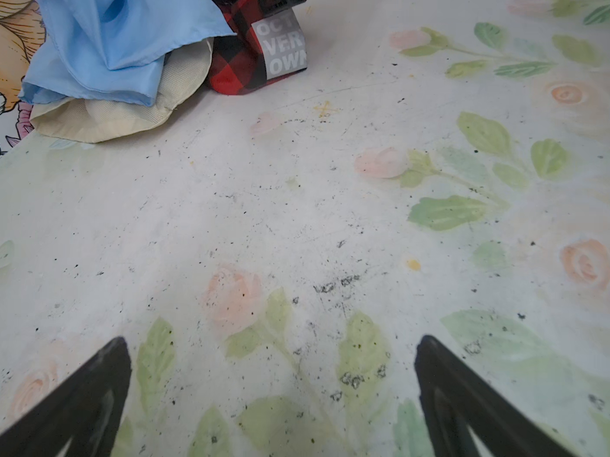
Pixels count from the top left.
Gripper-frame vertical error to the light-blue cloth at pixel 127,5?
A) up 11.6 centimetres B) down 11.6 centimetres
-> A)
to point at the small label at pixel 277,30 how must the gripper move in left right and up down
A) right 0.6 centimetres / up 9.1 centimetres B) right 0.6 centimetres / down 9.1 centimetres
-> A)
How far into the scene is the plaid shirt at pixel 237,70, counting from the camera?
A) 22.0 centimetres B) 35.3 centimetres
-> B)
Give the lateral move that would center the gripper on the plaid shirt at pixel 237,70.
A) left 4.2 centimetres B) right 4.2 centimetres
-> A)
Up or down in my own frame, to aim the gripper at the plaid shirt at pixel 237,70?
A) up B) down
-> A)
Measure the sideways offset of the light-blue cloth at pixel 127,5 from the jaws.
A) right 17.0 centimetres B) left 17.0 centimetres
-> B)
